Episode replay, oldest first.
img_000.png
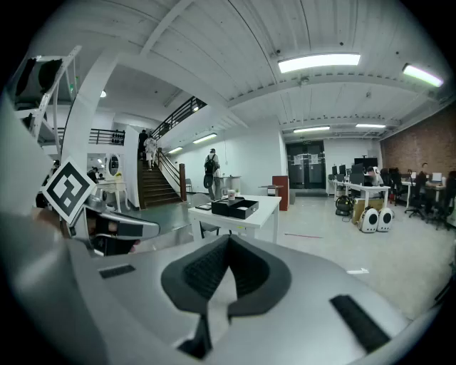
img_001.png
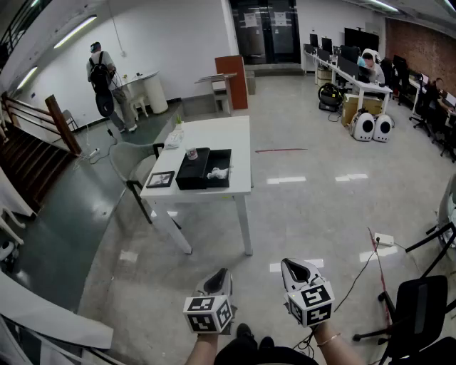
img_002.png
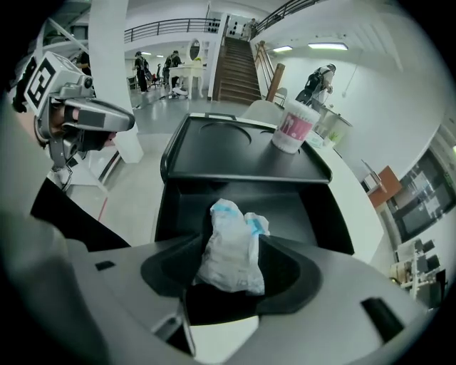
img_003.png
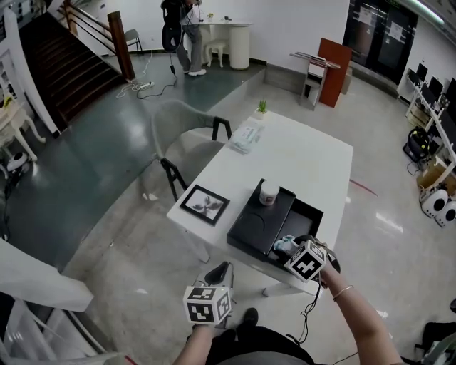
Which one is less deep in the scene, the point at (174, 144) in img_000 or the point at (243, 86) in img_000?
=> the point at (243, 86) in img_000
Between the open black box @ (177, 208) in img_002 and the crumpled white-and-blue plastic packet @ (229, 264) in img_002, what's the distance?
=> 0.3 feet
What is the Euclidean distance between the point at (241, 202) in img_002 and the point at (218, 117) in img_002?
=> 1.1 feet
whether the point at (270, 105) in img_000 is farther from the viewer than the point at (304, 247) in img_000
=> yes
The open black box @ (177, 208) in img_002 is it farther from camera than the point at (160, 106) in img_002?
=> no
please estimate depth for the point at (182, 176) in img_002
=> 0.3 feet
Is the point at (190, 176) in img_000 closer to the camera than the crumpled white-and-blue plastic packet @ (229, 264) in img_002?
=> no
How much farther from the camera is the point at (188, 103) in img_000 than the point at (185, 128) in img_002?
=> 11.2 feet
